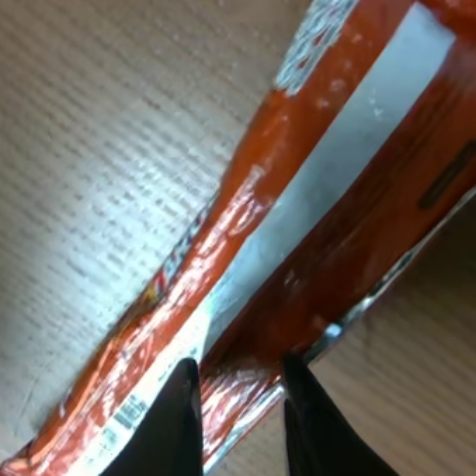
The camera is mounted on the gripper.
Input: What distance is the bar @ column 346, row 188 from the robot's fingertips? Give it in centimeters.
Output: Approximately 4.9cm
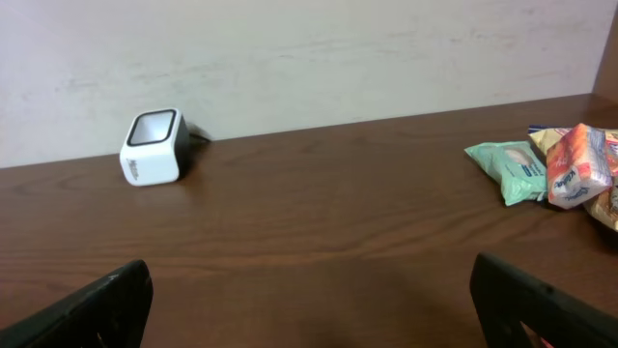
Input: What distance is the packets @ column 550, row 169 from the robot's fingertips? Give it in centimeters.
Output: Approximately 37.6cm
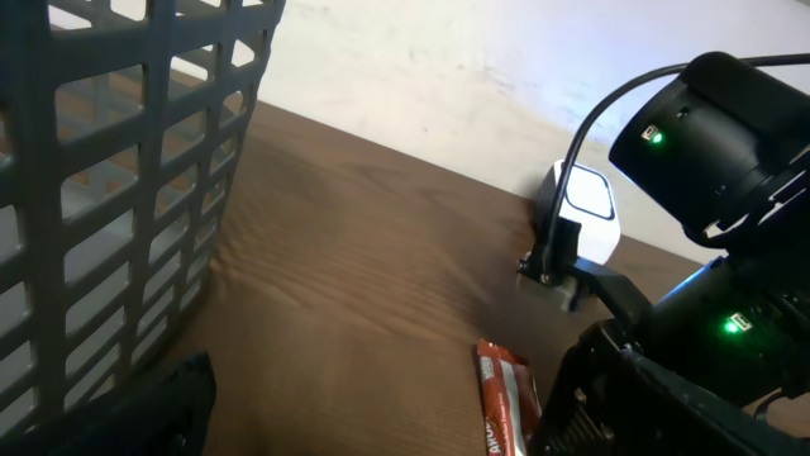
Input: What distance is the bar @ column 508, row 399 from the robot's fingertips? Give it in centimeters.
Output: Approximately 22.3cm
